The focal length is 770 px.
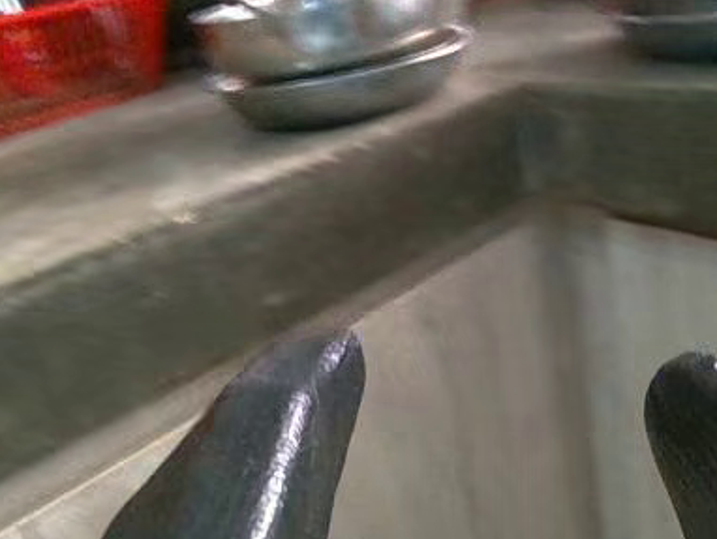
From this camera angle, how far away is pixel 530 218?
49.0 cm

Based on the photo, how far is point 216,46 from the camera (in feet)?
1.458

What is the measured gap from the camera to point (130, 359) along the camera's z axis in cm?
35.4

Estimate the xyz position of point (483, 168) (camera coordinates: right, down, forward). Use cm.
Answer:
(7.5, -6.1, 45.5)

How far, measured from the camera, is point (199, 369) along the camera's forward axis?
0.376 meters

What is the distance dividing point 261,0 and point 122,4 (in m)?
0.194

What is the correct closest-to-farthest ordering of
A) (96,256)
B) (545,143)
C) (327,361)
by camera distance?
(327,361) → (96,256) → (545,143)

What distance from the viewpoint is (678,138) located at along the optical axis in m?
0.384

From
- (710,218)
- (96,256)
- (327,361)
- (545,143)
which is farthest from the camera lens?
(545,143)

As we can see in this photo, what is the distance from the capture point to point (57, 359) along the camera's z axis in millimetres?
335

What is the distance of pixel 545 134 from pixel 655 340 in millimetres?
156

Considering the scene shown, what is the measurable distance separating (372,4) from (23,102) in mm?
351

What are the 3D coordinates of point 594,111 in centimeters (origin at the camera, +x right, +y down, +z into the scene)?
(13.3, -8.9, 42.0)

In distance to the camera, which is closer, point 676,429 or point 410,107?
point 676,429

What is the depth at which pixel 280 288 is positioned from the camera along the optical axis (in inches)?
15.42

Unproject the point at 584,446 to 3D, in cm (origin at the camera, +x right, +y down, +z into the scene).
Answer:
(17.8, 14.0, 58.6)

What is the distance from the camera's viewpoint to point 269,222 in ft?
1.244

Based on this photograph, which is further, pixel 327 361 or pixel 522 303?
pixel 522 303

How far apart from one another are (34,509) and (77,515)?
0.062ft

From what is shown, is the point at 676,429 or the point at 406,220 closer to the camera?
the point at 676,429

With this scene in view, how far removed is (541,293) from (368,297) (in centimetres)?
15.0

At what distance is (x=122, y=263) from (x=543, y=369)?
31.3cm

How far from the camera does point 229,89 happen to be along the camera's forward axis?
449mm
